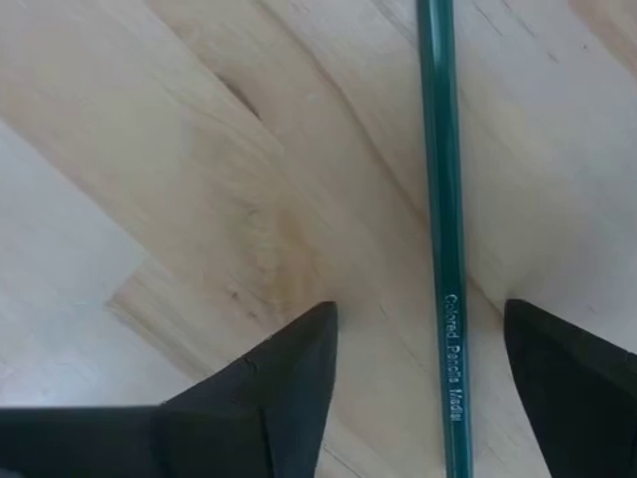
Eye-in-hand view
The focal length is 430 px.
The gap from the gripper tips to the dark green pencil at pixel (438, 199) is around 0.030 m.
